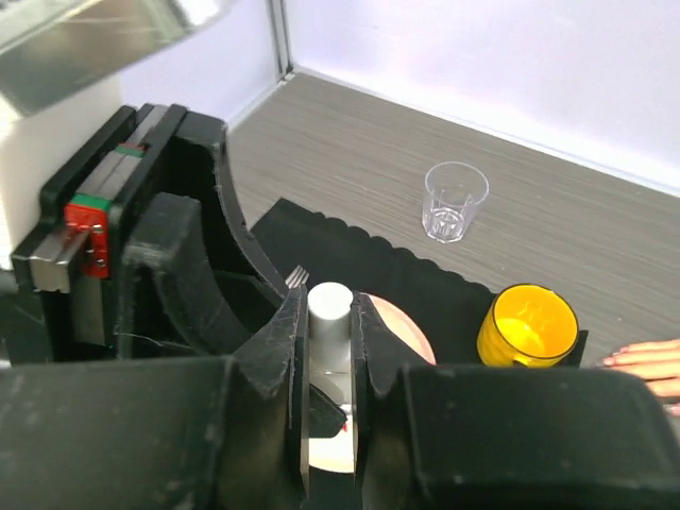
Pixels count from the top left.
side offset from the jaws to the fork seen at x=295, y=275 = Left: 2.4 inches
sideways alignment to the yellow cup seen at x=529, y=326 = Right: 9.1 inches
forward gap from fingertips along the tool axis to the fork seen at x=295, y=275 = 10.1 inches
